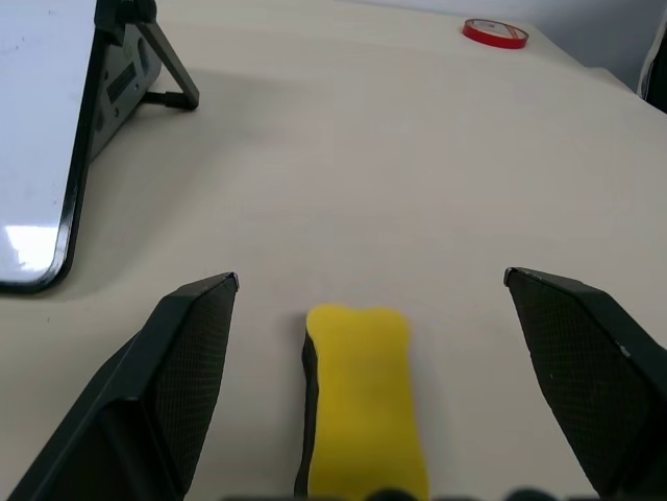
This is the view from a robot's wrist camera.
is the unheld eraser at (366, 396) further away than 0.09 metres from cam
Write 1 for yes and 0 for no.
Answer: 1
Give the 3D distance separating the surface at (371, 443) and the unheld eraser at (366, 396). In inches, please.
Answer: 0.6
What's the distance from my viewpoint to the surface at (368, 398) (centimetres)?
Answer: 12.9
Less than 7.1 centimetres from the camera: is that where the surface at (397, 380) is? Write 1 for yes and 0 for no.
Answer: 0
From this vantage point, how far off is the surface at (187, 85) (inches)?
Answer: 9.7
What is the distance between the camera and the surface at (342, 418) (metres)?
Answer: 0.124
